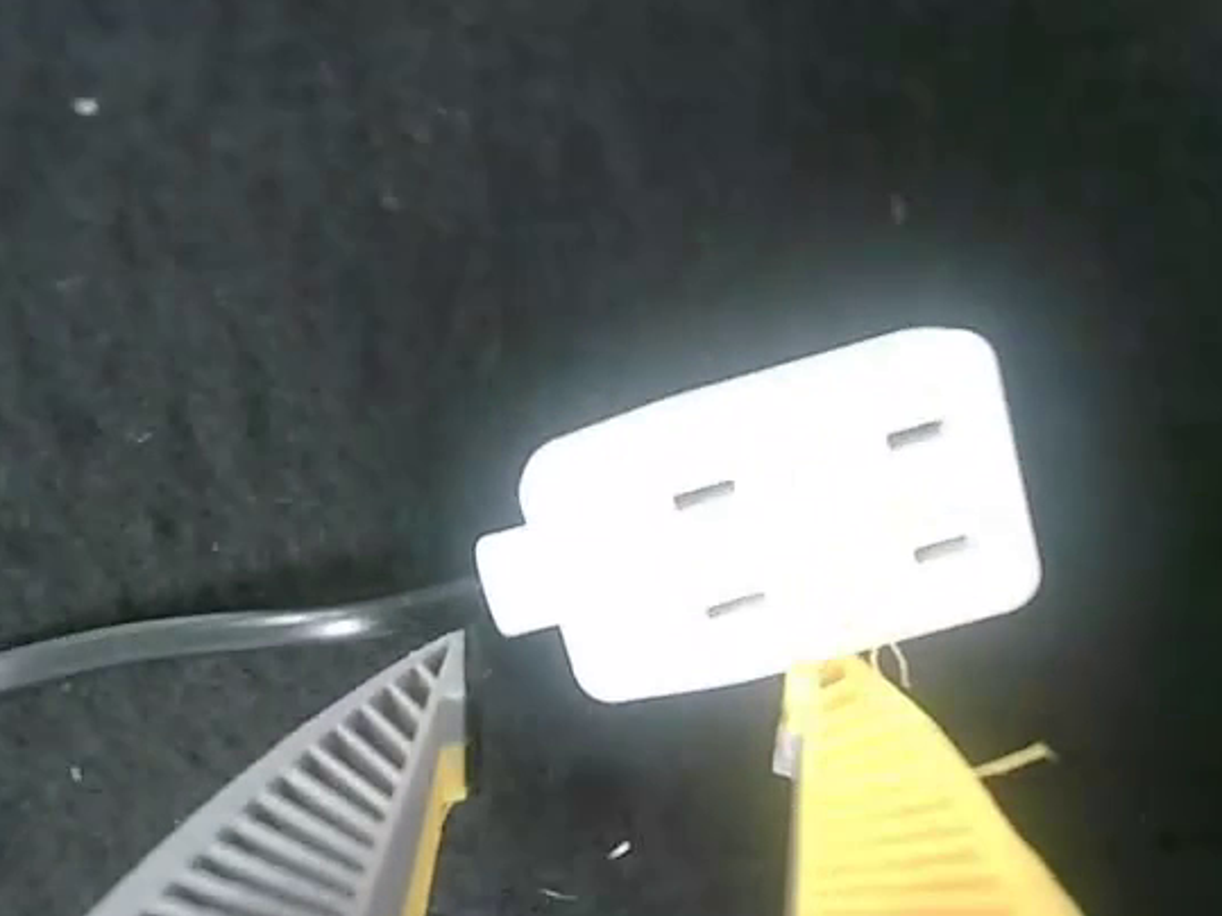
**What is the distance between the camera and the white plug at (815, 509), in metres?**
0.103 m

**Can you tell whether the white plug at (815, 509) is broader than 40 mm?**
no

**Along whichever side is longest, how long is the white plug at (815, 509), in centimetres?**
5.6 cm

